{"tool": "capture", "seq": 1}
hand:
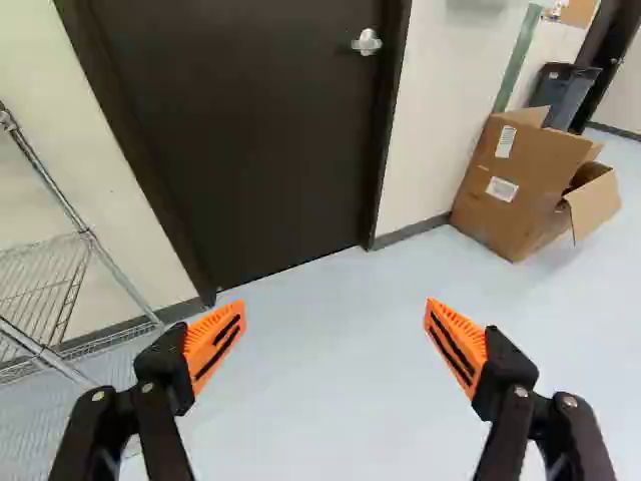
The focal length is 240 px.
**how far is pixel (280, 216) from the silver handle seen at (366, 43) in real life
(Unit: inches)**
29.3

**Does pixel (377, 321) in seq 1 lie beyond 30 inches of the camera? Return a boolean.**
true

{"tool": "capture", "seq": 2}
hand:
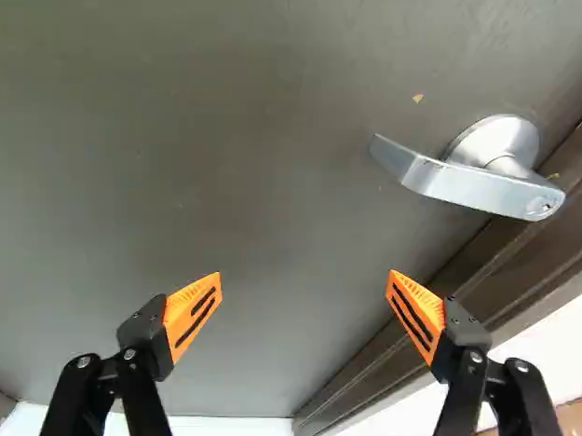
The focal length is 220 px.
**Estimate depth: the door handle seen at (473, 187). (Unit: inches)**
5.4

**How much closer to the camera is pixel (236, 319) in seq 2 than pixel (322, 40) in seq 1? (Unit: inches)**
18.2

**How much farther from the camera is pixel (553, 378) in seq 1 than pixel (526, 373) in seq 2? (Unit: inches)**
31.4

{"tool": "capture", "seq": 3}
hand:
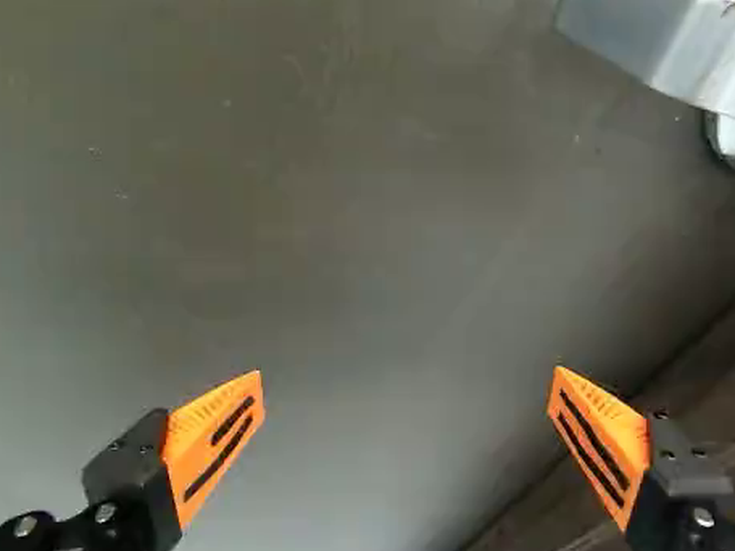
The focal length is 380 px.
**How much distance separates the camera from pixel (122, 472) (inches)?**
4.3

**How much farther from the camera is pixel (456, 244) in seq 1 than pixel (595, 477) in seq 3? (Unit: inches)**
54.1

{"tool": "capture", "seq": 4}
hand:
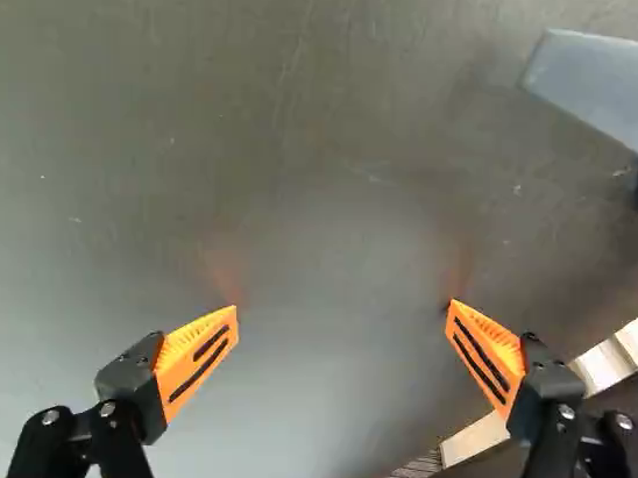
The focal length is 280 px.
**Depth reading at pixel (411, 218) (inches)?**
5.4

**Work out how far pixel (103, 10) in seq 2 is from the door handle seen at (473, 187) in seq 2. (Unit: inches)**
10.1

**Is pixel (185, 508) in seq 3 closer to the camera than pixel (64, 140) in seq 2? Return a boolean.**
true

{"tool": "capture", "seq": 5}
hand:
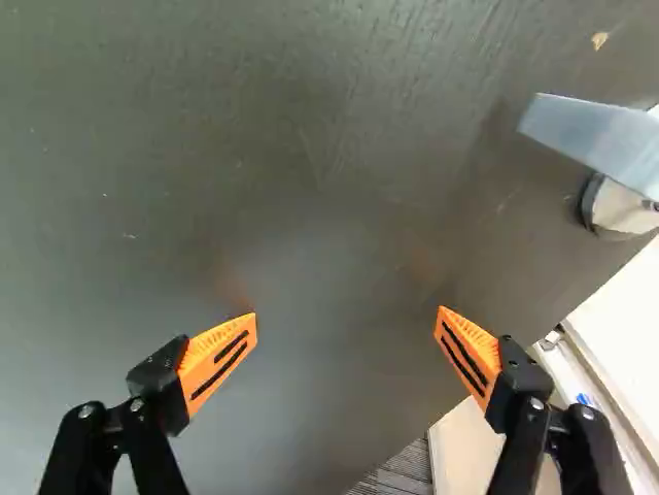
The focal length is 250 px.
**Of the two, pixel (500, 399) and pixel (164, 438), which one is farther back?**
pixel (500, 399)

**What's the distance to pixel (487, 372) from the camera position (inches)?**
4.7

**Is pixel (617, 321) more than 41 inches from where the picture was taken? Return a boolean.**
false

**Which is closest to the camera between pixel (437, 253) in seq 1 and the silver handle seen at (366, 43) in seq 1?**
silver handle seen at (366, 43) in seq 1

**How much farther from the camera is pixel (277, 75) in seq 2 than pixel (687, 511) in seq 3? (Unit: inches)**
2.6

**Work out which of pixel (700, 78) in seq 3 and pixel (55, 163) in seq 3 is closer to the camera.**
pixel (700, 78) in seq 3

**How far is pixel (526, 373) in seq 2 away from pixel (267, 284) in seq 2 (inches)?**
10.0

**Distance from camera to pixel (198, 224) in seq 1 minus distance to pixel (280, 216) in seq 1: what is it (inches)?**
-6.2

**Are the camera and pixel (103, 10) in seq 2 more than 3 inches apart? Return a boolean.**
true

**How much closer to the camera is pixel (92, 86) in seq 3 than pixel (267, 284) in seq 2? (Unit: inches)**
6.4

